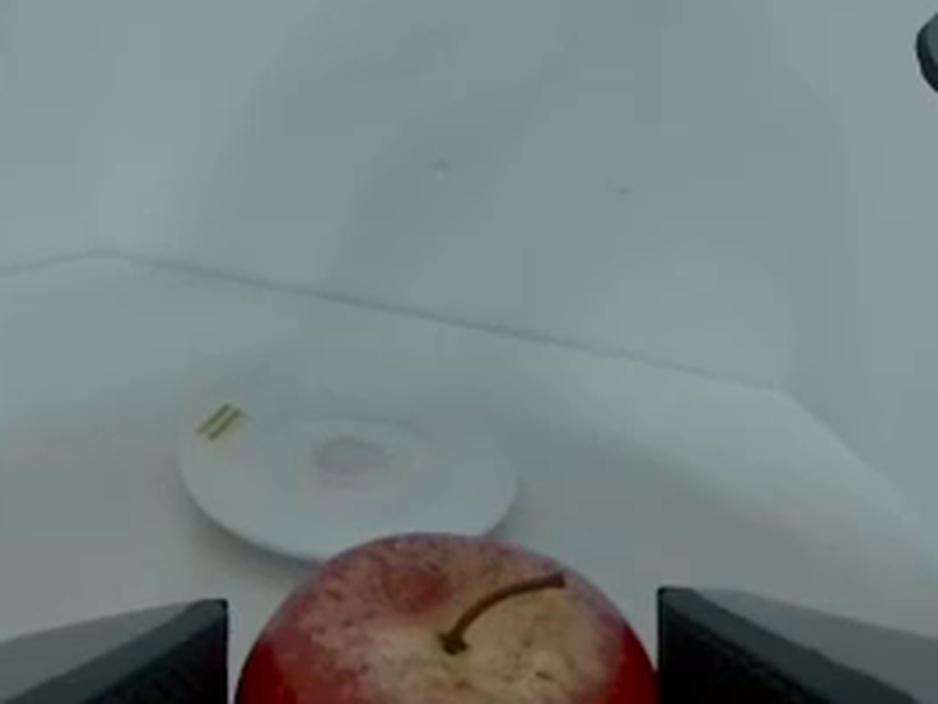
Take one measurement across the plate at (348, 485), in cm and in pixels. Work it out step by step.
True size ≈ 15.5 cm
Edges: (181, 476), (513, 507)
Size in the image = √((513 - 181)² + (507 - 476)²) = 333 px
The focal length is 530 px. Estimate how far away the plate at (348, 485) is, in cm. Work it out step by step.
Distance = focal length · true size / size in the image = 530 · 15.5 / 333 = 24.7 cm
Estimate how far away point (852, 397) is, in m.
0.501
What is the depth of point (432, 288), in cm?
52.8
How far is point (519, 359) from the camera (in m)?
0.467
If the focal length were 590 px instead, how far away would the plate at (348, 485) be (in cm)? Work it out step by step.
Distance = focal length · true size / size in the image = 590 · 15.5 / 333 = 27.5 cm
